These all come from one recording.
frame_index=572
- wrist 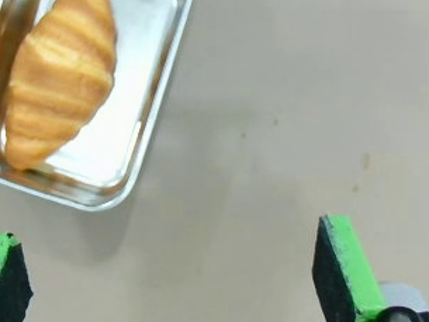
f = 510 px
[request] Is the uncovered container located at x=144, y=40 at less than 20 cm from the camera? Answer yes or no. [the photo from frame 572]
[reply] no
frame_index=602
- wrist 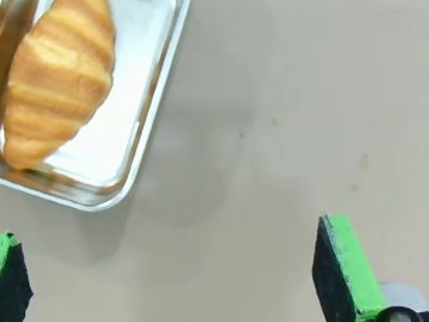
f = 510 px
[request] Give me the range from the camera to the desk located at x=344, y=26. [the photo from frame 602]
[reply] 38.7 cm
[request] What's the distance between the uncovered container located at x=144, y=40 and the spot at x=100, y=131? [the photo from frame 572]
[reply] 7.6 cm
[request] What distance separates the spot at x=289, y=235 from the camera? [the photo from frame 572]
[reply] 39.0 cm
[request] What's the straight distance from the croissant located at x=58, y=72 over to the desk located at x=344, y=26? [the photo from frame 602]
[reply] 22.2 cm
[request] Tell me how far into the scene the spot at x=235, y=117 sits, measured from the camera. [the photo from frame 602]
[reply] 38.3 cm
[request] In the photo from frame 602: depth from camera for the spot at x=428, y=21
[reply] 39.2 cm
